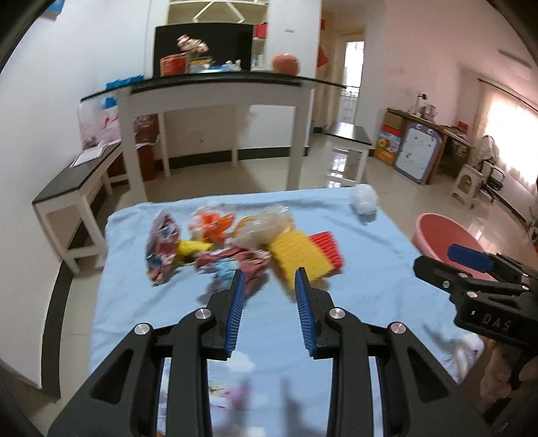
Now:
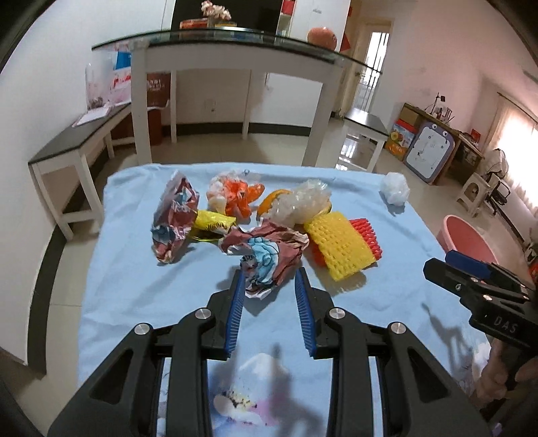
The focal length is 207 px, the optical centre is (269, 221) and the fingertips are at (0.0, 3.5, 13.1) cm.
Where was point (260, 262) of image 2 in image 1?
[223, 277]
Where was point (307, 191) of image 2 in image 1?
[266, 215]
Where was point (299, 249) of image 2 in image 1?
[259, 264]
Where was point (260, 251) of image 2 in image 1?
[221, 268]
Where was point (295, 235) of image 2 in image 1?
[256, 254]
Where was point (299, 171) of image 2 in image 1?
[269, 196]
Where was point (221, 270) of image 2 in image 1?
[201, 287]
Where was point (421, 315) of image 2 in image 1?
[391, 315]
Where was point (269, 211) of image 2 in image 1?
[237, 236]
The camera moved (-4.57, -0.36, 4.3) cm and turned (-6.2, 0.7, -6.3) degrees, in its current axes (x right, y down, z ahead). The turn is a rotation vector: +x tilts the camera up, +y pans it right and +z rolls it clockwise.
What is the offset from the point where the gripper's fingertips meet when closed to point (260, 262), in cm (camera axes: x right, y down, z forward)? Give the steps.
In image 1: (223, 277)
Lens distortion: small
Without the rotation = (223, 277) rotated by (6.2, -0.7, 6.3) degrees = (217, 248)
Disparity in x = 217 − 260 = -43 px
Pixels from centre = 217 − 269 = -52 px
Depth = (focal length × move right − pixels from centre × move ahead) / disparity = (207 × (-4.57) − (-52) × 4.3) / (-43) = (-945.99 − (-223.6)) / (-43) = -722.39 / (-43) = 16.8 cm
Right of the camera = (x − centre x) × depth / focal length = (260 − 269) × 16.8 / 207 = -0.7 cm
Down from the camera = (y − centre y) × depth / focal length = (262 − 221) × 16.8 / 207 = 3.3 cm
Offset = (right, down, depth) − fingertips = (-0.7, 3.3, 16.8) − (0.0, 3.5, 13.1) = (-0.7, -0.2, 3.7) cm
Between the fingers? no
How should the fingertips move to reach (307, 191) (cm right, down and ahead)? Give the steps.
In image 1: (266, 215)
Lens distortion: small
Without the rotation = (266, 215) rotated by (6.2, -0.7, 6.3) degrees = (265, 192)
Disparity in x = 265 − 307 = -42 px
Pixels from centre = 265 − 269 = -4 px
Depth = (focal length × move right − pixels from centre × move ahead) / disparity = (207 × (-4.57) − (-4) × 4.3) / (-42) = (-945.99 − (-17.2)) / (-42) = -928.79 / (-42) = 22.1 cm
Right of the camera = (x − centre x) × depth / focal length = (307 − 269) × 22.1 / 207 = 4.1 cm
Down from the camera = (y − centre y) × depth / focal length = (191 − 221) × 22.1 / 207 = -3.2 cm
Offset = (right, down, depth) − fingertips = (4.1, -3.2, 22.1) − (0.0, 3.5, 13.1) = (4.1, -6.7, 9.0) cm
Between the fingers? no
